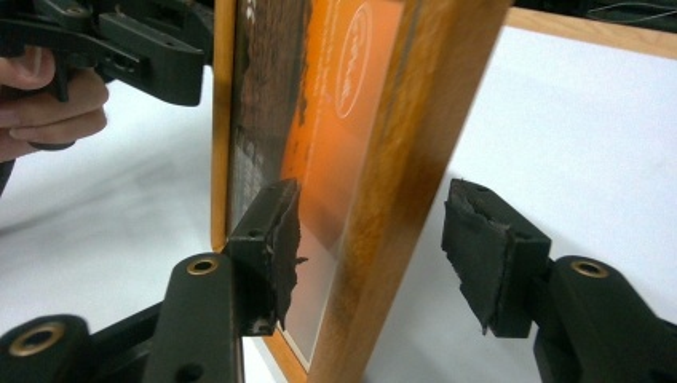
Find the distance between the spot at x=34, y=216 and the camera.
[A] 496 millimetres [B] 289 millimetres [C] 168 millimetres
B
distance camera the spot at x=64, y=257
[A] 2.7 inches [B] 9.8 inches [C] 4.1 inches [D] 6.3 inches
B
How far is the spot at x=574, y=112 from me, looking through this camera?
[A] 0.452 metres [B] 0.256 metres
B
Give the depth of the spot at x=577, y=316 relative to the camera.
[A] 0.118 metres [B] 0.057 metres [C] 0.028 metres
B
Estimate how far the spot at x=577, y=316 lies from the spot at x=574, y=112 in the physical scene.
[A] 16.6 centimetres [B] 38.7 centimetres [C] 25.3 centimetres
C
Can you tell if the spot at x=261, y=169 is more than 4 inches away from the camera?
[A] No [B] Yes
B
